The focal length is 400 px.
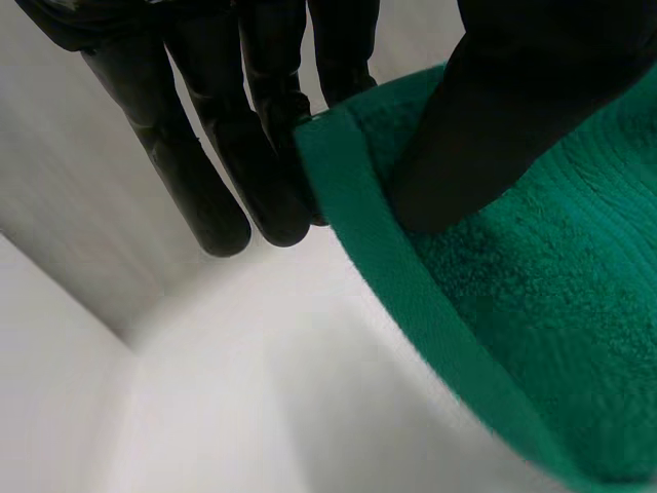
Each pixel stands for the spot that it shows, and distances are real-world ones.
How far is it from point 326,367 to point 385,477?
0.123 metres

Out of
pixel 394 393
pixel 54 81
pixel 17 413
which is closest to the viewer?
pixel 394 393

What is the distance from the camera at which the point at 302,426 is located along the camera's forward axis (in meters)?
0.336

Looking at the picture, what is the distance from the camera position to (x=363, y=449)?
0.958 ft

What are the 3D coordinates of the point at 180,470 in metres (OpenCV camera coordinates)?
(-0.136, 0.202, 0.365)

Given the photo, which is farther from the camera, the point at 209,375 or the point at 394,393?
the point at 209,375

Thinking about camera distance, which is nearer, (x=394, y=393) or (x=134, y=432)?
(x=394, y=393)

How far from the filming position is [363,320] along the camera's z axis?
0.400 meters

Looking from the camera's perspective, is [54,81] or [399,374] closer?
[399,374]

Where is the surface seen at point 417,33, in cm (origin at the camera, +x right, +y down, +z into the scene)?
(13.7, -33.9, 62.6)

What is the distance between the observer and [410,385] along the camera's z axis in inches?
12.39

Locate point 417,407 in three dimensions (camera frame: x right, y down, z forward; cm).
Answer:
(6.5, 11.6, 29.7)

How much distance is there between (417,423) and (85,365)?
0.439 m

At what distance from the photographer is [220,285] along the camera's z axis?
0.634m

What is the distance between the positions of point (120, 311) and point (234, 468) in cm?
39.3

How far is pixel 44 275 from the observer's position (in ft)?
1.870

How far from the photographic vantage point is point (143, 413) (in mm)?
466

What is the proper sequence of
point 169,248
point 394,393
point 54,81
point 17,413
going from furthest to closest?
1. point 169,248
2. point 54,81
3. point 17,413
4. point 394,393

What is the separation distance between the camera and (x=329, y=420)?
0.327 m

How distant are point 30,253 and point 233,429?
0.417 m

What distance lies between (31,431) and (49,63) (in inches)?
16.79

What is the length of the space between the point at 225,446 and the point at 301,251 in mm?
286

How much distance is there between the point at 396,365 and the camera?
0.337 m
